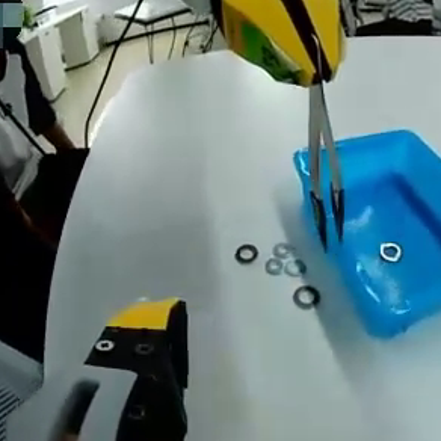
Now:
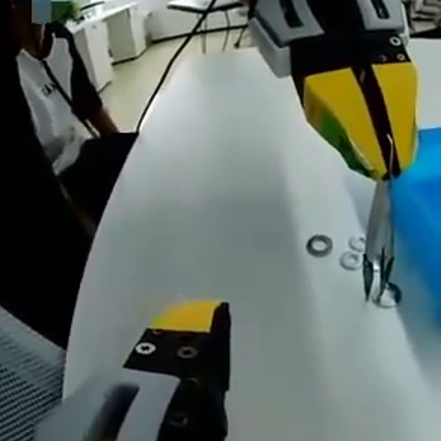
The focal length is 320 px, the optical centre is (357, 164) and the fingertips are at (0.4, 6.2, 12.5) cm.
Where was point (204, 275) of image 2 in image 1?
[152, 284]
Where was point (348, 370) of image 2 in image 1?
[275, 368]
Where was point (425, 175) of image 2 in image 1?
[348, 181]
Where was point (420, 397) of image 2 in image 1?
[343, 398]
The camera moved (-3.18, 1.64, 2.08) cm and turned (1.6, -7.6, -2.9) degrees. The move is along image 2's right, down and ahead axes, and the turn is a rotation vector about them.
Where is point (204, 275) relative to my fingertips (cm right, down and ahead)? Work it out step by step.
Match in image 1: (152, 284)
Lens distortion: too large to triangulate
Depth ≈ 20.0 cm
Right of the camera ≈ -10.9 cm
Down from the camera ≈ 8.0 cm
Offset = (right, down, depth) - fingertips = (-10.9, 8.0, 20.0) - (0.4, 6.2, 12.5) = (-11.3, 1.8, 7.5) cm
If I closed now, would that point be between the fingertips? no
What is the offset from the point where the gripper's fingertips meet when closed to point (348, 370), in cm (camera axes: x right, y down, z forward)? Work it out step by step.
Match in image 1: (275, 368)
Lens distortion: too large to triangulate
Depth ≈ 15.4 cm
Right of the camera ≈ -0.5 cm
Down from the camera ≈ 11.7 cm
Offset = (right, down, depth) - fingertips = (-0.5, 11.7, 15.4) - (0.4, 6.2, 12.5) = (-0.9, 5.5, 2.9) cm
If I closed now, would that point be between the fingertips? no
